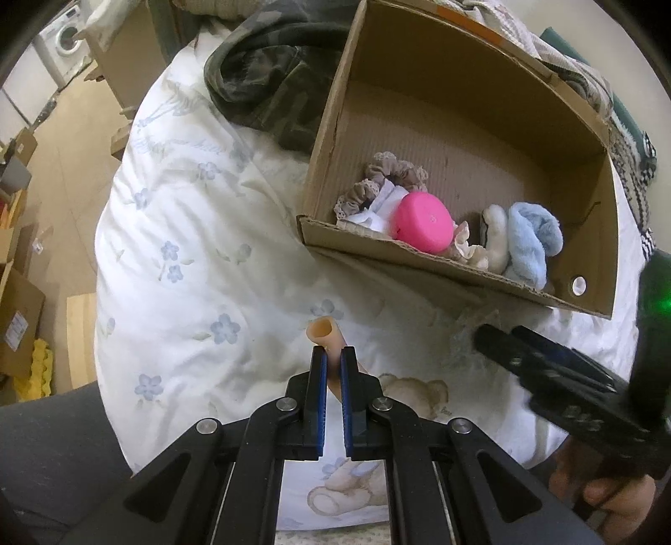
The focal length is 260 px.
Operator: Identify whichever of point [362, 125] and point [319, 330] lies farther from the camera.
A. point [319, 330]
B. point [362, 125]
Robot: B.
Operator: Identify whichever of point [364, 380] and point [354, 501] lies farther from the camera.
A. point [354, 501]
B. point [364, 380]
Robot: A.
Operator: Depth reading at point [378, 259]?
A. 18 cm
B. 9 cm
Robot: A.
